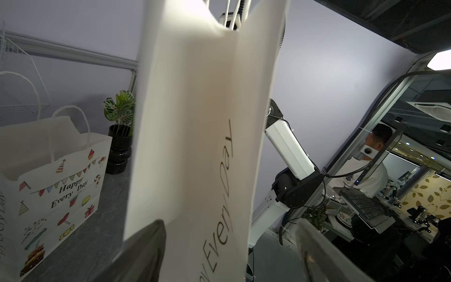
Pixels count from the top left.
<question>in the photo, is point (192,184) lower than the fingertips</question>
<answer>No.</answer>
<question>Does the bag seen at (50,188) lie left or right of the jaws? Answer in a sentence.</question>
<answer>Horizontally, the bag seen at (50,188) is offset from the gripper to the left.</answer>
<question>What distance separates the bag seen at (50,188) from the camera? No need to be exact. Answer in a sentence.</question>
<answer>Seen from the camera, the bag seen at (50,188) lies at a depth of 0.32 metres.</answer>
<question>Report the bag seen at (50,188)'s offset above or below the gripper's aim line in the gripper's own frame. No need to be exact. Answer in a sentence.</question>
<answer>In the end effector's frame, the vertical correction needed to align with the bag seen at (50,188) is 0.14 metres down.</answer>
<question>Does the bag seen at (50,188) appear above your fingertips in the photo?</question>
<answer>Yes.</answer>
